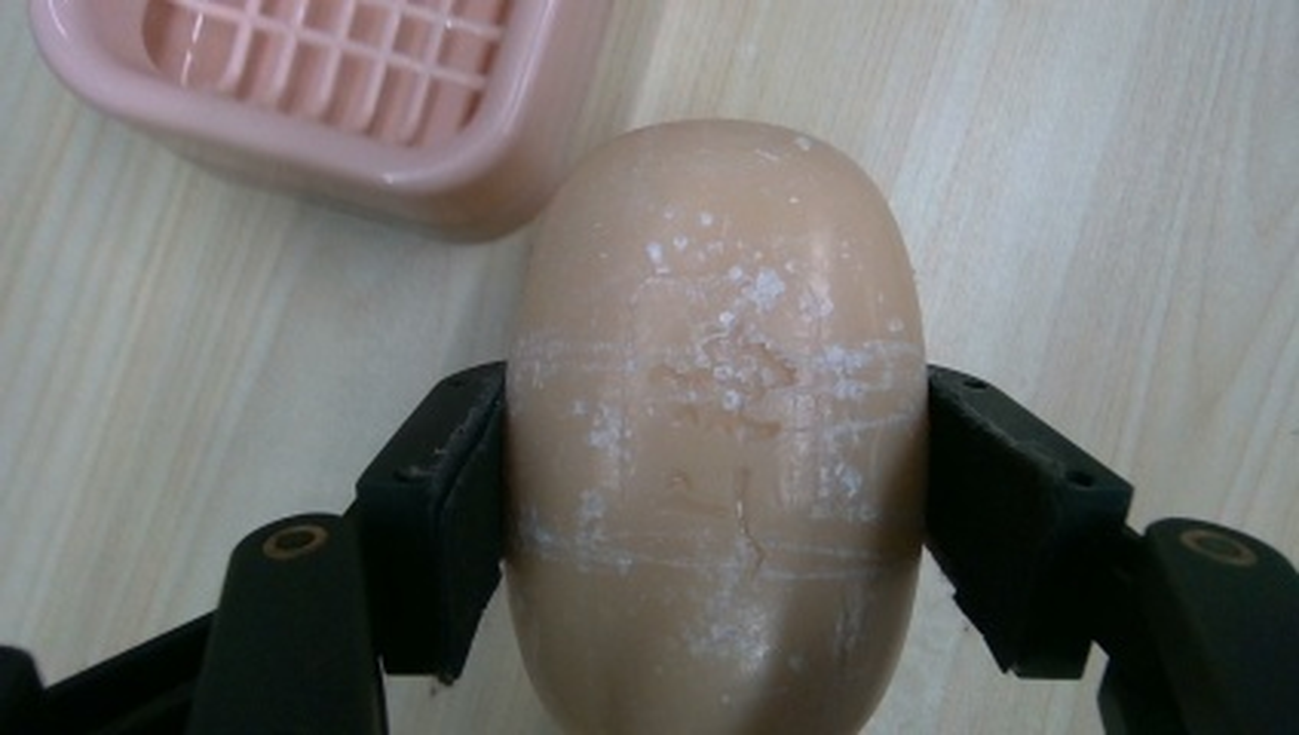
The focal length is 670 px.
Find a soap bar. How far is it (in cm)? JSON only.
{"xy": [715, 399], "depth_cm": 7.5}
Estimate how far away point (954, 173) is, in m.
0.140
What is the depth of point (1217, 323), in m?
0.141
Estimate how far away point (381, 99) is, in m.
0.116
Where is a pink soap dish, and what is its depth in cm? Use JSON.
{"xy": [461, 185], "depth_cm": 10.9}
